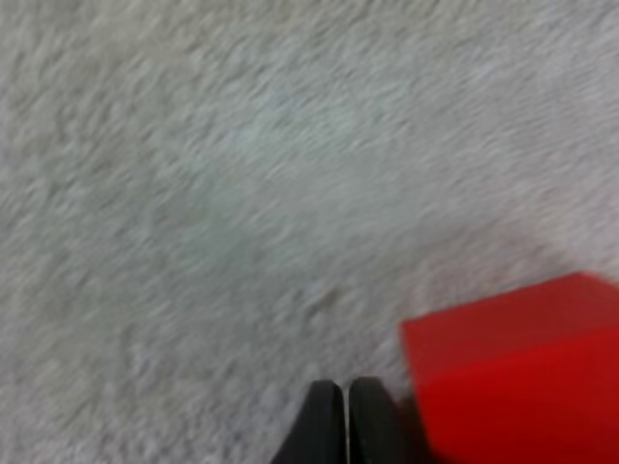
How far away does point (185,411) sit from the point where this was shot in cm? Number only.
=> 13.4
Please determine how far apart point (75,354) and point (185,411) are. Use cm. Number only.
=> 2.8
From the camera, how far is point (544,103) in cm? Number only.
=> 12.1
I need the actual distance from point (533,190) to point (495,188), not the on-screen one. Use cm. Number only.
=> 0.8
